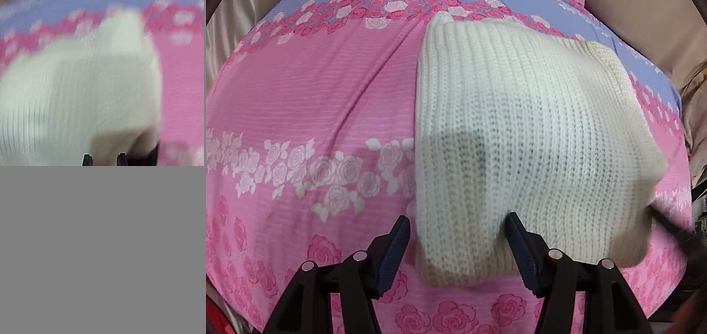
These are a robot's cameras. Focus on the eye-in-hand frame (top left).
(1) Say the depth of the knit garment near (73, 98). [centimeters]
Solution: Around 17.1 cm.
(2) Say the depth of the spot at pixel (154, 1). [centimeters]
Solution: Around 35.7 cm.
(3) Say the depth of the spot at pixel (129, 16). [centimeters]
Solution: Around 21.3 cm.
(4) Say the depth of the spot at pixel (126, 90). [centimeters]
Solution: Around 15.5 cm.
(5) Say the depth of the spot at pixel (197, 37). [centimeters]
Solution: Around 27.1 cm.
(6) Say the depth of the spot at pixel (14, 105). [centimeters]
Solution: Around 19.4 cm.
